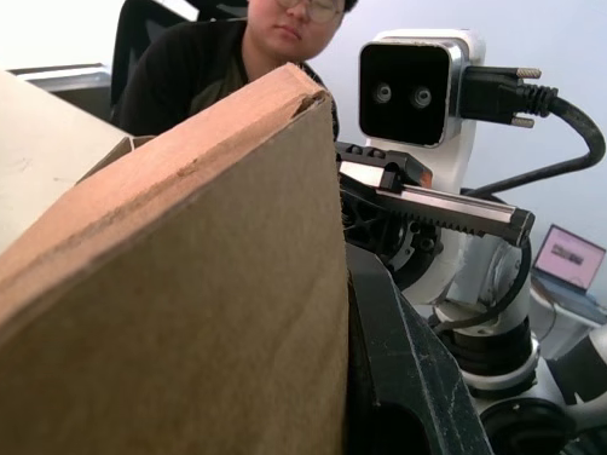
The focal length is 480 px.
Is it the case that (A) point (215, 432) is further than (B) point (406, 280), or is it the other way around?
(B) point (406, 280)

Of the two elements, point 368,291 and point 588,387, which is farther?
point 588,387

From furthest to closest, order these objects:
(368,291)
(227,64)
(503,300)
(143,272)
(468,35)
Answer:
(227,64), (503,300), (468,35), (368,291), (143,272)

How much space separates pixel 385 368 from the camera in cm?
6.3

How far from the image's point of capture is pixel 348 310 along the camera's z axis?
0.069 meters

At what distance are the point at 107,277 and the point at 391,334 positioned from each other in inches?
1.56

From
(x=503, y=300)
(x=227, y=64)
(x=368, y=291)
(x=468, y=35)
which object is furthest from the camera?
(x=227, y=64)

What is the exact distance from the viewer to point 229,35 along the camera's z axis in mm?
898

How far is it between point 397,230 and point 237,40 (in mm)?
816

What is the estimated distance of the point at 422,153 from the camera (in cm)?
19.9

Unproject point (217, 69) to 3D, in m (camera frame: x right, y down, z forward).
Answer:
(-0.165, -0.301, 0.894)

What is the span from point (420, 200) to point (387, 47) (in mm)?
64

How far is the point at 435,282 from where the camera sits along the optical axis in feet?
0.699

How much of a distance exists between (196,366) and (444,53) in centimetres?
16.1

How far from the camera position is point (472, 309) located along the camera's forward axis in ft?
0.971

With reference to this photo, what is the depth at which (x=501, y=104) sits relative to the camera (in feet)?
0.604

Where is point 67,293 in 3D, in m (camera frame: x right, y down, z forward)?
(-0.021, 0.006, 0.040)

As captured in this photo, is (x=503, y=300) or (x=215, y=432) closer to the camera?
(x=215, y=432)

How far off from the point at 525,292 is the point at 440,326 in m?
0.055

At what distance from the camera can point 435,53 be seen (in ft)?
0.583

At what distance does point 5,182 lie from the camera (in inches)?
19.44

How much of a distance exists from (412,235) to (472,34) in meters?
0.085

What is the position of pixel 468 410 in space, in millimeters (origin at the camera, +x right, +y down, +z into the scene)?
(21, 24, 63)
